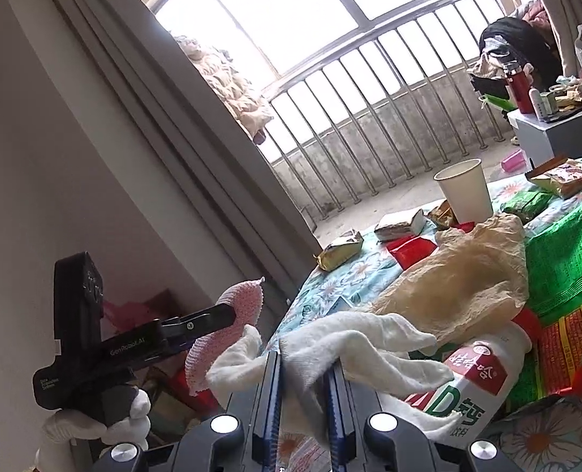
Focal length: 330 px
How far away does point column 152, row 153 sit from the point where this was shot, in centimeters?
Around 139 cm.
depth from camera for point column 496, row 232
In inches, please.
Around 10 in.
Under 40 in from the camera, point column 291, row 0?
Nope.
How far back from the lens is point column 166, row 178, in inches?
Around 56 in.
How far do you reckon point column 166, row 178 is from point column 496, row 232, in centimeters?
Around 140 cm.
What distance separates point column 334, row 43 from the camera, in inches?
Around 82 in.
